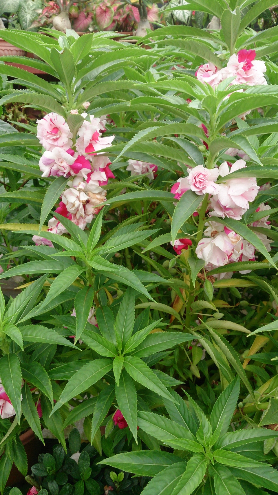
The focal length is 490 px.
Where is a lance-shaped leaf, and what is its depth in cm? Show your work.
Position in the image: (142, 461)
Opposite edges: (99, 463), (179, 460)
Apparent span = sqrt((179 - 99)^2 + (463 - 460)^2) = 80 px
Real span: about 9.1 cm
Depth = focal length * real span / apparent span = 490 * 9.1 / 80 = 55.7 cm
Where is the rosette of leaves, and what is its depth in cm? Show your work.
Position in the image: (123, 362)
Opposite edges: (90, 439), (148, 308)
Apparent span = sqrt((148 - 90)^2 + (439 - 308)^2) = 143 px
Real span: about 17.4 cm
Depth = focal length * real span / apparent span = 490 * 17.4 / 143 = 59.6 cm
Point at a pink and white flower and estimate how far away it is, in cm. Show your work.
Position in the image: (235, 190)
Opposite edges: (233, 217), (238, 160)
Apparent span = sqrt((238 - 233)^2 + (217 - 160)^2) = 57 px
Real span: about 6.9 cm
Depth = focal length * real span / apparent span = 490 * 6.9 / 57 = 59.3 cm
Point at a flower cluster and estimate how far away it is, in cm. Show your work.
Position in the image: (74, 168)
Opposite edges: (73, 110), (76, 224)
Apparent span = sqrt((76 - 73)^2 + (224 - 110)^2) = 114 px
Real span: about 15.6 cm
Depth = focal length * real span / apparent span = 490 * 15.6 / 114 = 67.1 cm
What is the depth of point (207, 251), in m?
0.628
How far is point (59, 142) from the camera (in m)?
0.660
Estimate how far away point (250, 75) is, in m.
0.652
